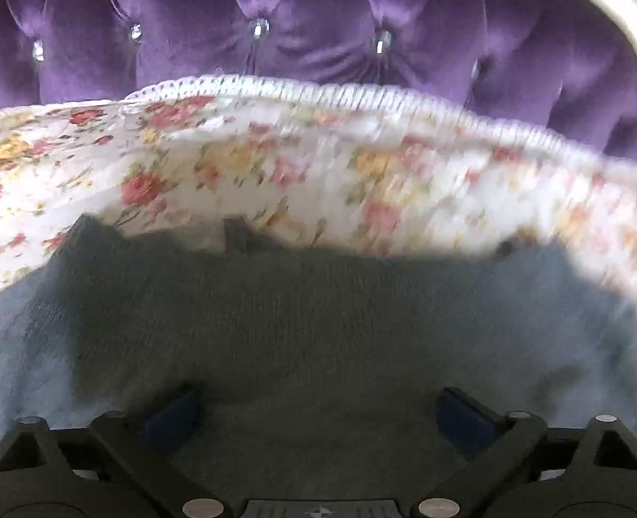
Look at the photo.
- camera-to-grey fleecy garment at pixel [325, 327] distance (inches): 6.3
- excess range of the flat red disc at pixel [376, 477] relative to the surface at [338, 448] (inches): Flat red disc not found.
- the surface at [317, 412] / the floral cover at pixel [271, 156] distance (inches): 5.6
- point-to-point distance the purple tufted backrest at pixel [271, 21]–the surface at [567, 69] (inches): 10.1
